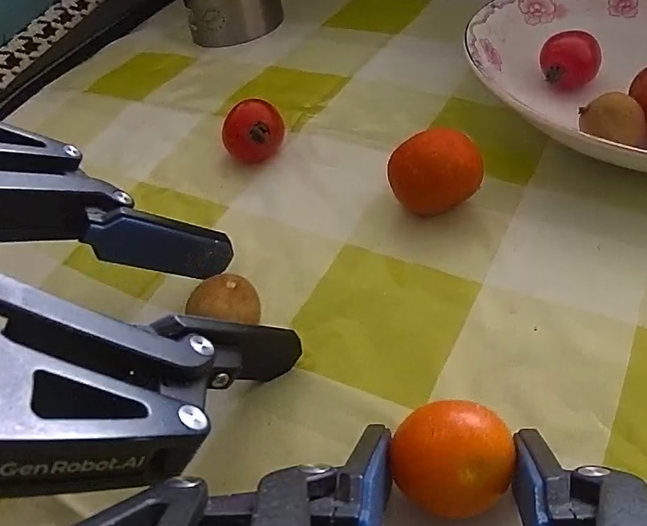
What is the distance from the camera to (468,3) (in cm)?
36.2

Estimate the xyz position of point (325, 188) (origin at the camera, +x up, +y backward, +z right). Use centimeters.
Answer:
(3.2, -25.2, 0.0)

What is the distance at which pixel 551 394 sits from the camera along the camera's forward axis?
0.551 ft

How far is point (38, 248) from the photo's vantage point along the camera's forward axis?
9.92 inches

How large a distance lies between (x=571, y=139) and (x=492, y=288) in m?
0.067

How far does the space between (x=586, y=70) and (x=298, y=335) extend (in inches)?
7.27

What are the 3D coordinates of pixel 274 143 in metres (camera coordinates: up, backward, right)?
(0.052, -0.261, -0.023)

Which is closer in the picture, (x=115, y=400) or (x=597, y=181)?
(x=115, y=400)

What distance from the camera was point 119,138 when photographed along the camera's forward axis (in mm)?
305

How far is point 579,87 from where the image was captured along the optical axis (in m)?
0.267

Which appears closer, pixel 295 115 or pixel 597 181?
pixel 597 181

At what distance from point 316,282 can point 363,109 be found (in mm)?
114

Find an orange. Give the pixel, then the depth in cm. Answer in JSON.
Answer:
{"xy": [453, 467], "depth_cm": 11.8}

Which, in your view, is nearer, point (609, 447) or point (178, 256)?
point (609, 447)

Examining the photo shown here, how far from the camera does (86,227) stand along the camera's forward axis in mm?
172

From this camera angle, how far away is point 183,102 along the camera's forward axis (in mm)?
321

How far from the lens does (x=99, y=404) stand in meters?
0.117

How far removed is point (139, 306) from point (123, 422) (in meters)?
0.110
